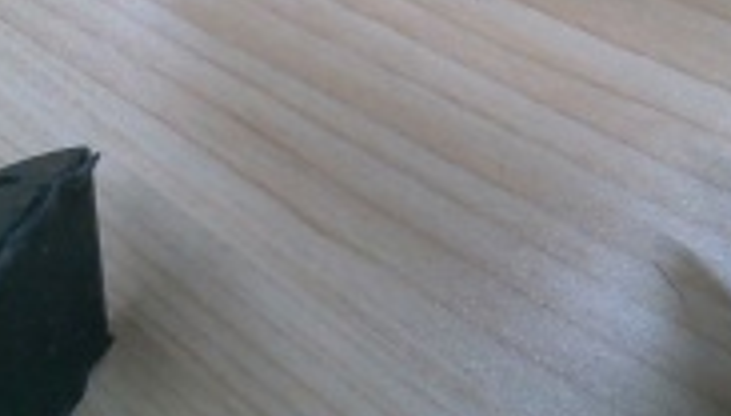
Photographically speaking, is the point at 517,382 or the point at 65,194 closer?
the point at 65,194

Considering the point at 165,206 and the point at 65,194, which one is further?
the point at 165,206

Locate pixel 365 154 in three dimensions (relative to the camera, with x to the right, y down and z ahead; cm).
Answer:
(0.0, -0.7, 11.5)

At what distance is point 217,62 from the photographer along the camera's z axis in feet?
0.40

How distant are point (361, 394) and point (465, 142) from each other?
0.118 ft

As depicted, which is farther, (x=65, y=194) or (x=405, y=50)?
(x=405, y=50)

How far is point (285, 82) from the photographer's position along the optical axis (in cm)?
12.0

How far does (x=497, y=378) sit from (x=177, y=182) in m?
0.05

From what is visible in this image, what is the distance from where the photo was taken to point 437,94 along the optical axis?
11.9 cm

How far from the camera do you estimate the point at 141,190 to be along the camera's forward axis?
112 millimetres

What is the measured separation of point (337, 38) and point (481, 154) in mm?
27

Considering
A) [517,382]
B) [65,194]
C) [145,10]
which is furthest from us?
[145,10]

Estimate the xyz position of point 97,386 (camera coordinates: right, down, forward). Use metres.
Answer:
(-0.031, 0.020, 0.103)

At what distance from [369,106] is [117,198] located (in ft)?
0.12

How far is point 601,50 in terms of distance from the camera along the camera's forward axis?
12.3 centimetres

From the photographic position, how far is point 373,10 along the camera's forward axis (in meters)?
0.12

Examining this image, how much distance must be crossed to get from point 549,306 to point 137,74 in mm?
63

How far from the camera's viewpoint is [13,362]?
0.07 meters

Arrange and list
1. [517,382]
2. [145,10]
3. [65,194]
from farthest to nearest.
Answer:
1. [145,10]
2. [517,382]
3. [65,194]

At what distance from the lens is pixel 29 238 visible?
2.77 inches

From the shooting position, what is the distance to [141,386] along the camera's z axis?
0.10m

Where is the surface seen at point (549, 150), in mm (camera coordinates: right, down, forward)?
(24, -8, 116)

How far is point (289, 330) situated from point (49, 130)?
4.3 centimetres
